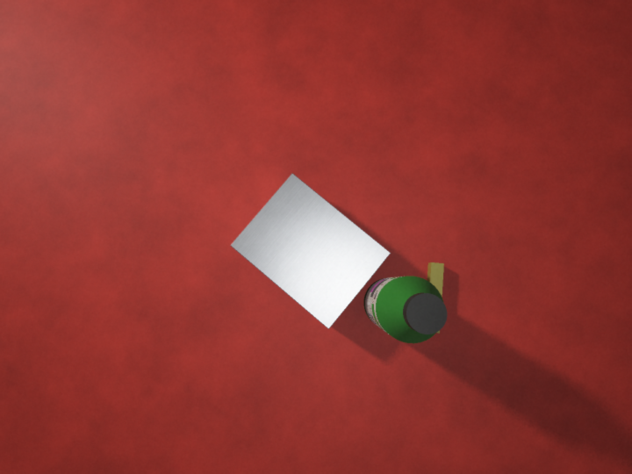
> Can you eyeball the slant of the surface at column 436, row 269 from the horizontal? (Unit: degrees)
Approximately 0°.
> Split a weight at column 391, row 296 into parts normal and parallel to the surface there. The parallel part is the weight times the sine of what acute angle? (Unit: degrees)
Approximately 64°.
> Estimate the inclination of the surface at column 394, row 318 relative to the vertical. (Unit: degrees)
Approximately 26°.
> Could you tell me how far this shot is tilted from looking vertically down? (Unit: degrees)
Approximately 7°.
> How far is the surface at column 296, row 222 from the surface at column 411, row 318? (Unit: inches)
Approximately 7 inches.
